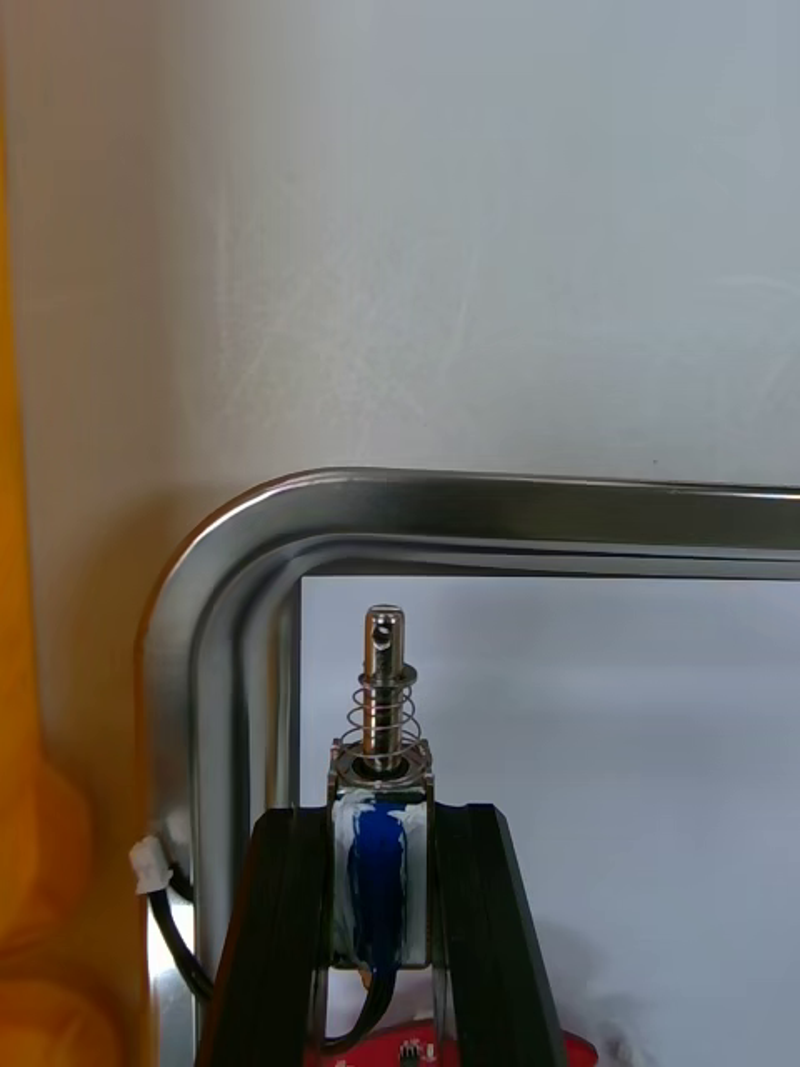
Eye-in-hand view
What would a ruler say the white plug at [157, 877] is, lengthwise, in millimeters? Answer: Approx. 11 mm
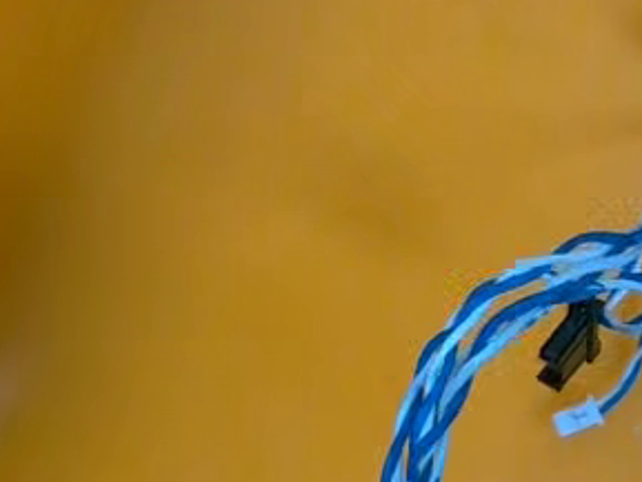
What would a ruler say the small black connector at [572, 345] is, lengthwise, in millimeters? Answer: Approx. 19 mm
